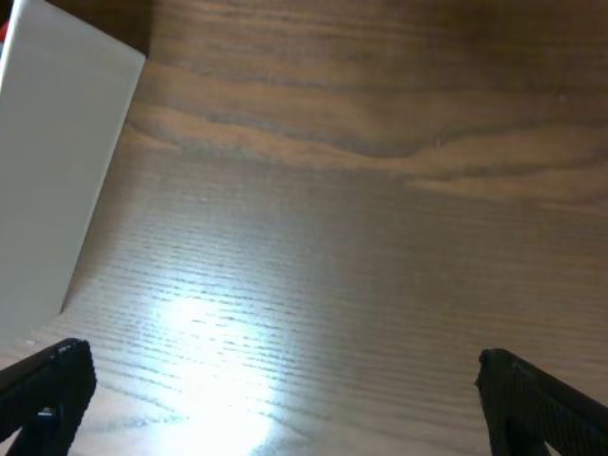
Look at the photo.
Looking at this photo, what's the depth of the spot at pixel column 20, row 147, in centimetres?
18.2cm.

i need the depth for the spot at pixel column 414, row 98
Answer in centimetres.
24.2cm.

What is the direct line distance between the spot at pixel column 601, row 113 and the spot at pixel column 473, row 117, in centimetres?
7.0cm.

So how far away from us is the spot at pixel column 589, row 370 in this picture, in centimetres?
26.3cm.

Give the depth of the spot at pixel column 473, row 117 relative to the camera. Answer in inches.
9.5in.

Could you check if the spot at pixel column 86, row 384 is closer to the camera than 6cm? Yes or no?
No.

